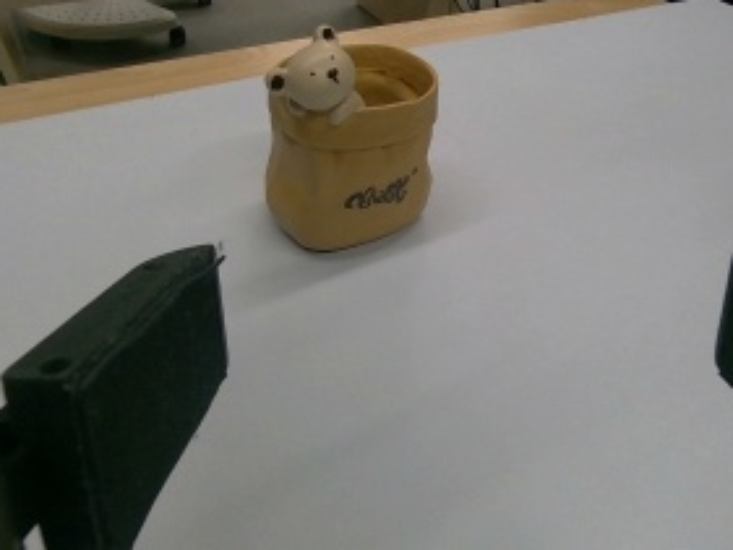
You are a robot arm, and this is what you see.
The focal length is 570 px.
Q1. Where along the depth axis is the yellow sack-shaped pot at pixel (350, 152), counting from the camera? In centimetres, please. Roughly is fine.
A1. 25

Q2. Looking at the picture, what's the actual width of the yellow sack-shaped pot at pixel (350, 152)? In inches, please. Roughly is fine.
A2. 3

